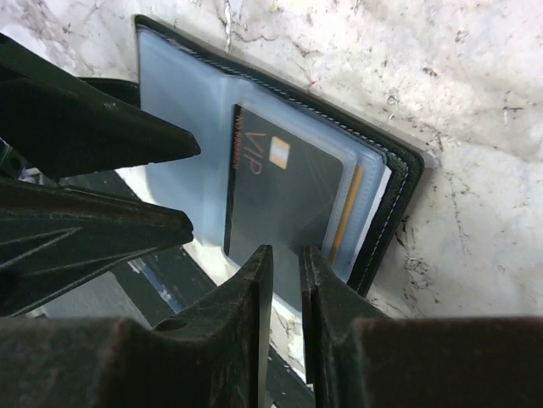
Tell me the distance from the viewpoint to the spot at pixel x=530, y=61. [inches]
approximately 3.5 inches
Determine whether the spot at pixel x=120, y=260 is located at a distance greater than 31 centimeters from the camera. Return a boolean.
false
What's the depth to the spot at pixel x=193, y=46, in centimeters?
approximately 17.0 centimeters
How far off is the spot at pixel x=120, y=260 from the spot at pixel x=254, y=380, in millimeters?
approximately 83 millimeters
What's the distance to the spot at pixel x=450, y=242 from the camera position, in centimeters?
approximately 11.9 centimeters
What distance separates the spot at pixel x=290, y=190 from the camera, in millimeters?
approximately 147 millimeters
